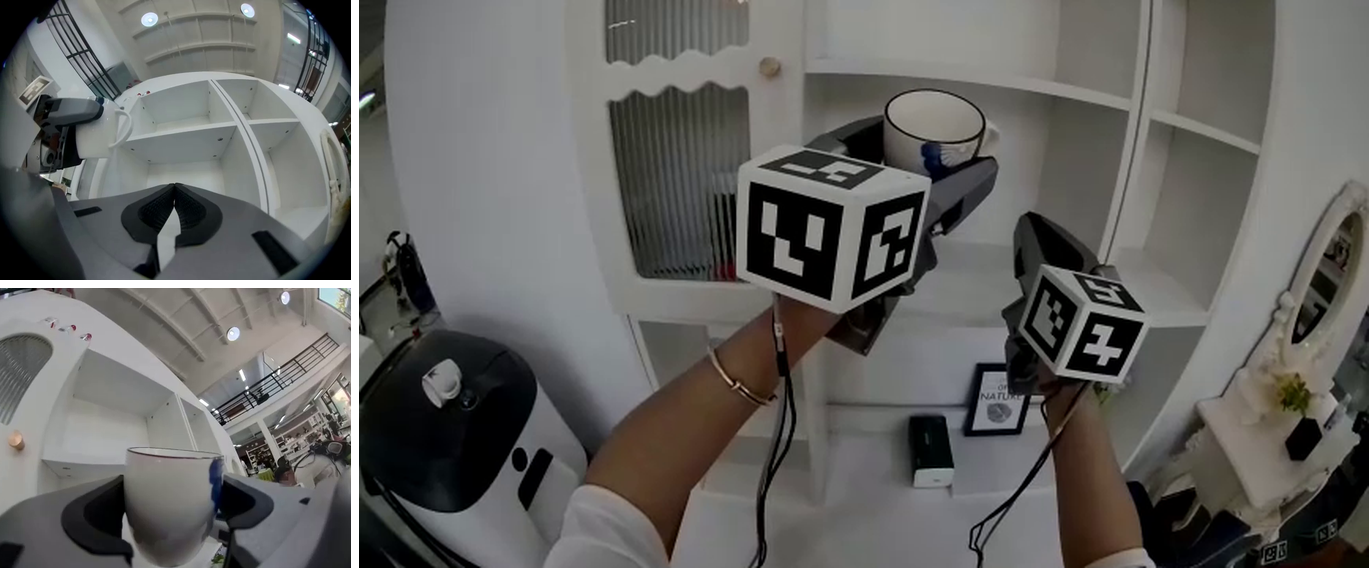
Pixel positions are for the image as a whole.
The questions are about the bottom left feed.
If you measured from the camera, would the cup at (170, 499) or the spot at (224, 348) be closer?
cup at (170, 499)
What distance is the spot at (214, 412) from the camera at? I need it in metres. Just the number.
5.25
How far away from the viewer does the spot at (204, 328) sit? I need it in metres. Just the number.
3.97
